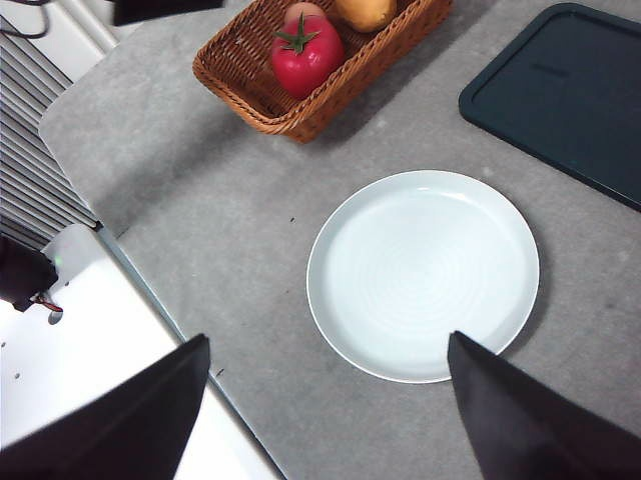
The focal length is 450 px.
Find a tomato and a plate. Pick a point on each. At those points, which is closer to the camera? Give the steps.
Tomato: pixel (305, 52), depth ≈ 46.7 cm
Plate: pixel (423, 275), depth ≈ 37.8 cm
Depths: 37.8 < 46.7
Closer: plate
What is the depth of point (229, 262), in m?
0.46
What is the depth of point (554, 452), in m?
0.07
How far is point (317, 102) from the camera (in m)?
0.43
